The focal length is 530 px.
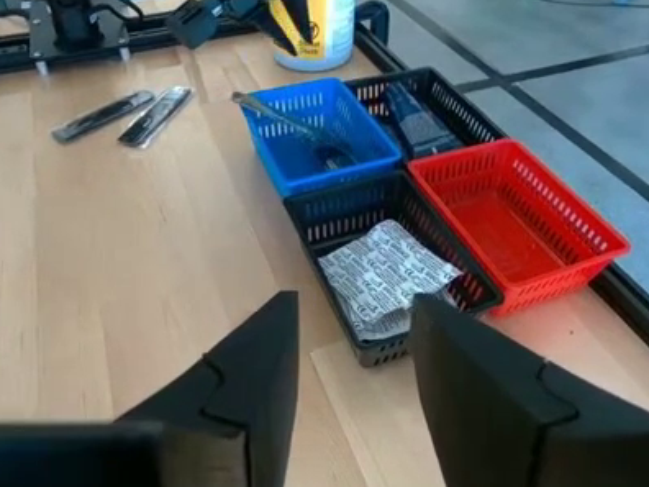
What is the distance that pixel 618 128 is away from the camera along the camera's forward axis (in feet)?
6.774

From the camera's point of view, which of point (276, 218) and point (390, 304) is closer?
point (390, 304)

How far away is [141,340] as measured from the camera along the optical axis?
0.399 metres

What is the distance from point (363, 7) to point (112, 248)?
48.8 centimetres

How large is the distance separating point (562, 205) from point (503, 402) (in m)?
0.426

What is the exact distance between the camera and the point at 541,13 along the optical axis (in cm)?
281.1

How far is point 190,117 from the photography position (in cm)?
60.9

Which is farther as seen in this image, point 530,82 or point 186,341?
point 530,82

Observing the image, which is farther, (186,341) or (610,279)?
(610,279)

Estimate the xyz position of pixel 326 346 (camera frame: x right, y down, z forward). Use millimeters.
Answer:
(1, 76, 398)

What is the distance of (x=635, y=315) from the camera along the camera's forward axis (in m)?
0.411

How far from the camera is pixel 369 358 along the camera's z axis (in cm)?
37.4

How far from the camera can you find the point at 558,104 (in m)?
2.183

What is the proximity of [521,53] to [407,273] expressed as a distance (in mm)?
2438

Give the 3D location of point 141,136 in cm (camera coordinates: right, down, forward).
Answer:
(-20.1, -11.7, 57.5)

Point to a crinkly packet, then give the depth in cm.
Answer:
(387, 268), 41.8 cm

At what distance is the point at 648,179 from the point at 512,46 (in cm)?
102.0

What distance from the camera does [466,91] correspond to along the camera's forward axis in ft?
7.386
